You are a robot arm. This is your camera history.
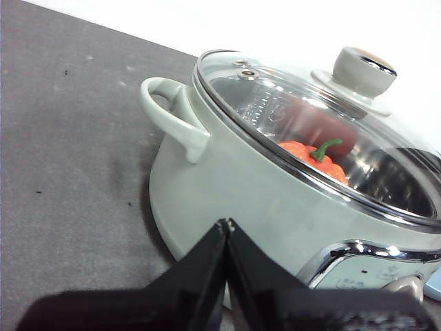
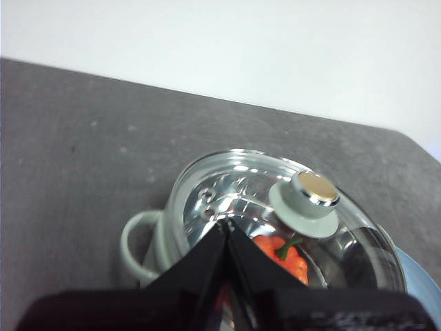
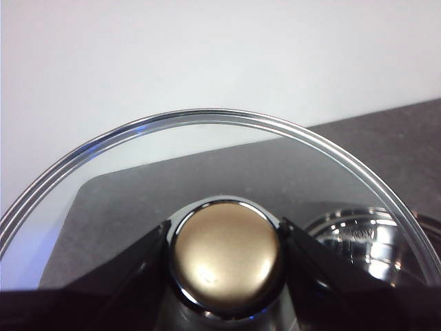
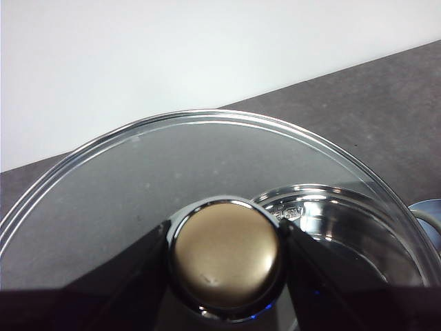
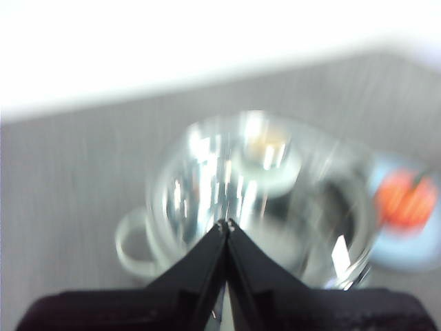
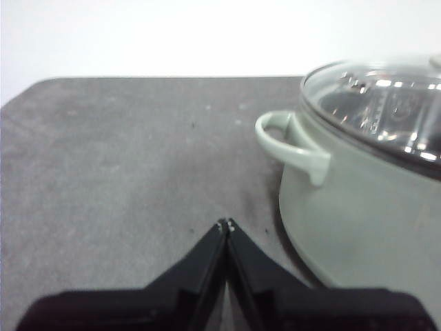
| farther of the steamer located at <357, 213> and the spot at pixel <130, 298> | the steamer located at <357, 213> |
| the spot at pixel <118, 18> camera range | 672 mm |
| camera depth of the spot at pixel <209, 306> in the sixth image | 91 mm |
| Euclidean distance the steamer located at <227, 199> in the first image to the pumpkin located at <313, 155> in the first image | 123 mm |
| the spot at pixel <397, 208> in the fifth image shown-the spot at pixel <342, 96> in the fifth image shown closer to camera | the spot at pixel <397, 208> in the fifth image shown |
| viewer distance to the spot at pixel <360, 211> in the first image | 168 mm |
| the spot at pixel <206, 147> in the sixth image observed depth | 447 mm |
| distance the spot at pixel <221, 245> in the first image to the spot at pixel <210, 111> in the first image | 110 mm |
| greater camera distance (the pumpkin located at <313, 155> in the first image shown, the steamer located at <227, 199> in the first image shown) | the pumpkin |
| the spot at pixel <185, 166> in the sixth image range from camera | 404 mm |
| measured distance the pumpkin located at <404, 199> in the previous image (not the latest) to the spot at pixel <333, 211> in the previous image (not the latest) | 151 mm |
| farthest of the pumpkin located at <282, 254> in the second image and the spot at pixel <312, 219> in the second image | the pumpkin located at <282, 254> in the second image |
